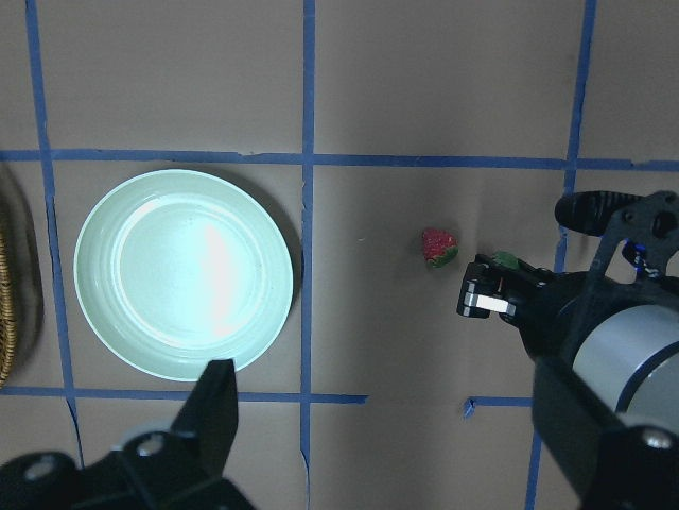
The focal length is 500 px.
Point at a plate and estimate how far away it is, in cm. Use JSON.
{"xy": [183, 268], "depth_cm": 46.6}
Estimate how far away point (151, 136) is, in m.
0.443
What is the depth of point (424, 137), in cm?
44.2
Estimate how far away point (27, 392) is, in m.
0.498
